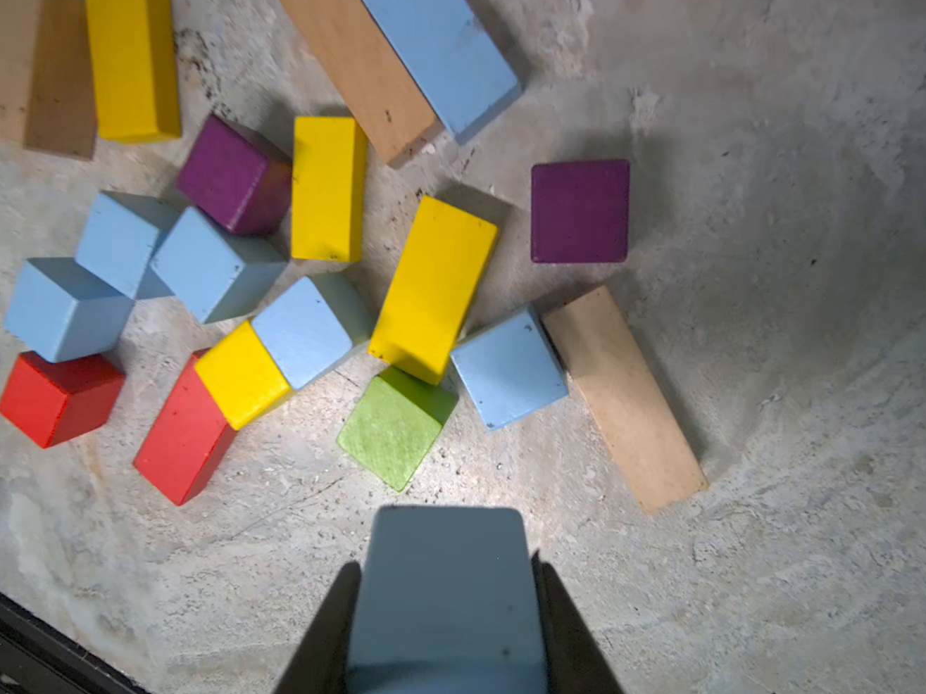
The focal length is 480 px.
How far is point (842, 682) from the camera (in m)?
0.18
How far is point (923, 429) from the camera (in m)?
0.16
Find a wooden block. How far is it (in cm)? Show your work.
Location: (589, 331)
Edges: (573, 301), (677, 501)
Size in the image = sqrt((677 - 573)^2 + (501 - 301)^2) = 225 px
True size ≈ 7.5 cm
Distance from the camera = focal length * true size / size in the image = 480 * 7.5 / 225 = 16.0 cm
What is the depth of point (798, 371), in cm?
16.7
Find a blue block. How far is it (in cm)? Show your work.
Location: (458, 67)
Edges: (403, 62), (474, 15)
Size in the image = sqrt((474 - 403)^2 + (62 - 15)^2) = 85 px
True size ≈ 2.8 cm
Distance from the camera = focal length * true size / size in the image = 480 * 2.8 / 85 = 15.8 cm
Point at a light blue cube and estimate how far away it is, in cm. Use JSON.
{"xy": [68, 313], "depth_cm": 19.1}
